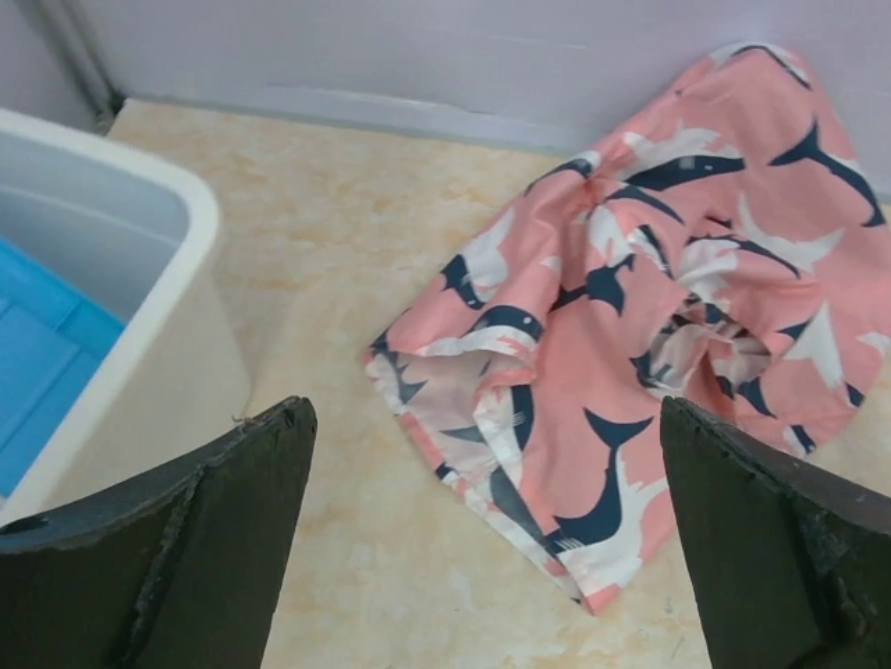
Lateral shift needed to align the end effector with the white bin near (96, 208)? left by 222 millimeters
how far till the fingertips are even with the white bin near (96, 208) 191 millimeters
